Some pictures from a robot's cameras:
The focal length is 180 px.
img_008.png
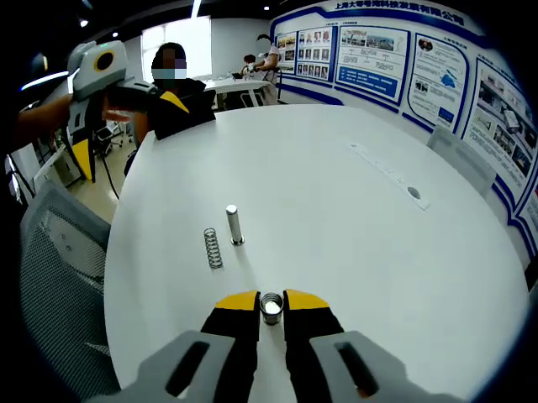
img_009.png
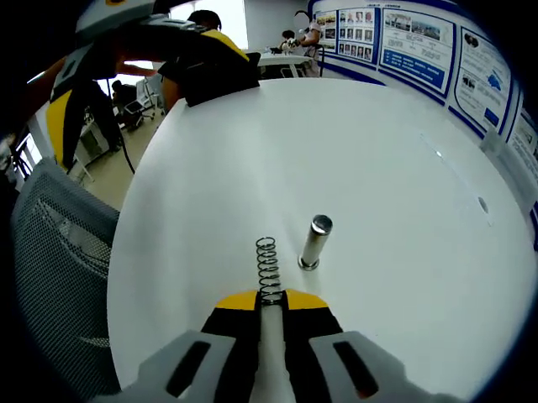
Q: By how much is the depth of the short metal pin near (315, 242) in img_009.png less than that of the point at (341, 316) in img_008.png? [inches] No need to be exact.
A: 2
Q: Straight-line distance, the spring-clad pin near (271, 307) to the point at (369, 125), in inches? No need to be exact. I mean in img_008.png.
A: 31
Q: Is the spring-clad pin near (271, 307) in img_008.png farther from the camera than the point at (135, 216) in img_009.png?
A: no
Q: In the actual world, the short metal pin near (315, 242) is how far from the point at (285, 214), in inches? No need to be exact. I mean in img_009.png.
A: 3
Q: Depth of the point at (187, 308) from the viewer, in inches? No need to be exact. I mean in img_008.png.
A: 6
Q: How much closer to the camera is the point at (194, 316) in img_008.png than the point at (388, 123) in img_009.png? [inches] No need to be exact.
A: 6
